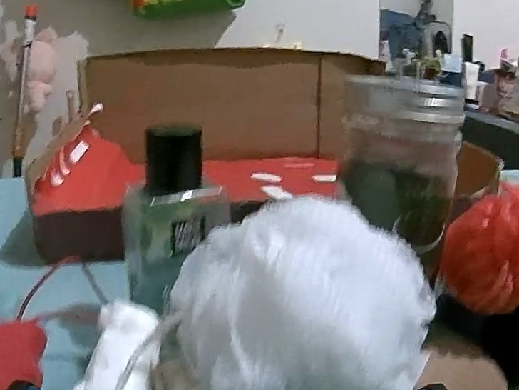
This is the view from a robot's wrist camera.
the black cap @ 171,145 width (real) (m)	0.023
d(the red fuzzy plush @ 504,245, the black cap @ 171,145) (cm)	15.0
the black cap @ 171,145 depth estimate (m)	0.176
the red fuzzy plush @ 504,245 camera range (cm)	16.5
